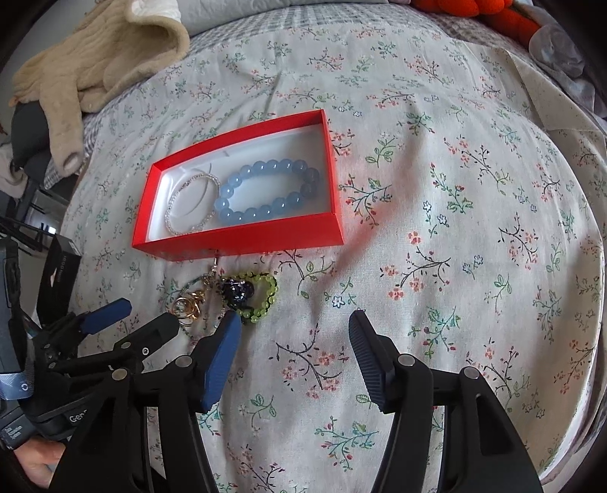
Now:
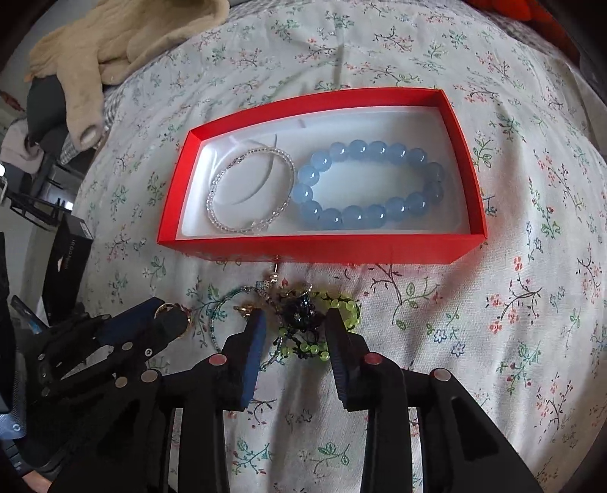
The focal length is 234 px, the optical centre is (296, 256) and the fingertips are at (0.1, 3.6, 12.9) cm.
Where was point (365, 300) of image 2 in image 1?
[275, 277]
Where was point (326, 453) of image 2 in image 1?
[257, 405]
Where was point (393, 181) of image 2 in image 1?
[280, 186]
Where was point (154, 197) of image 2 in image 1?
[130, 217]
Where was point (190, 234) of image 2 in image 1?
[154, 239]
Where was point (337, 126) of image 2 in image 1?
[249, 152]
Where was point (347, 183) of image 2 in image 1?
[252, 193]
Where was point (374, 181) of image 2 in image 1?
[269, 188]
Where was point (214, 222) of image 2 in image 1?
[170, 230]
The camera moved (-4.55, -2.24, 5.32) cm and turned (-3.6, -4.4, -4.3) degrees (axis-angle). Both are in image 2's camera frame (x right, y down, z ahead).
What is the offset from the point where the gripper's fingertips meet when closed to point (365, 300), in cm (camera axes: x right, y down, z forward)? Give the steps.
In image 1: (275, 277)
Lens distortion: small
With the camera's turn undone = (275, 277) rotated by (3.6, 4.4, 4.3) degrees = (292, 261)
Disparity in x = 292 - 365 = -73 px
Pixels from centre = 292 - 296 = -4 px
Depth = (focal length * move right - pixels from centre * move ahead) / disparity = (234 * (-4.55) - (-4) * 5.32) / (-73) = (-1064.7 - (-21.28)) / (-73) = -1043.42 / (-73) = 14.3 cm
Right of the camera ≈ 4.3 cm
Down from the camera ≈ 2.8 cm
From the fingertips = (right, down, depth) - fingertips = (4.3, 2.8, 14.3) - (0.1, 3.6, 12.9) = (4.2, -0.8, 1.4) cm
Would closing now pinch that exact spot? maybe
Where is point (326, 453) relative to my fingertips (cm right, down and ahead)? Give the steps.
In image 1: (257, 405)
Lens distortion: too large to triangulate
Estimated depth ≈ 10.9 cm
Right of the camera ≈ 1.9 cm
Down from the camera ≈ 12.7 cm
From the fingertips = (right, down, depth) - fingertips = (1.9, 12.7, 10.9) - (0.1, 3.6, 12.9) = (1.8, 9.1, -2.0) cm
Would closing now pinch that exact spot? no
